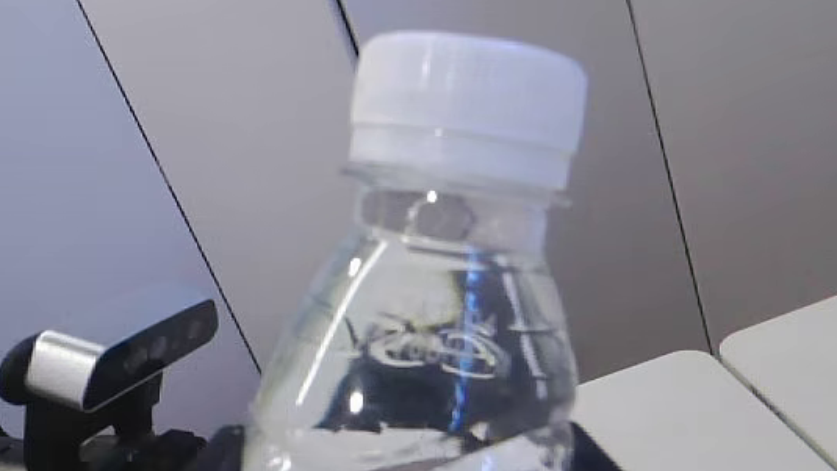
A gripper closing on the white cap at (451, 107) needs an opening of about 1.8cm.
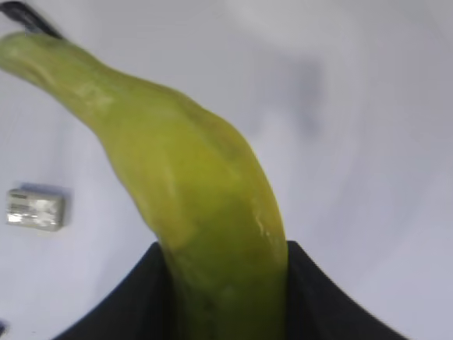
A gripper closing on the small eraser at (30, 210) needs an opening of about 2.5cm.
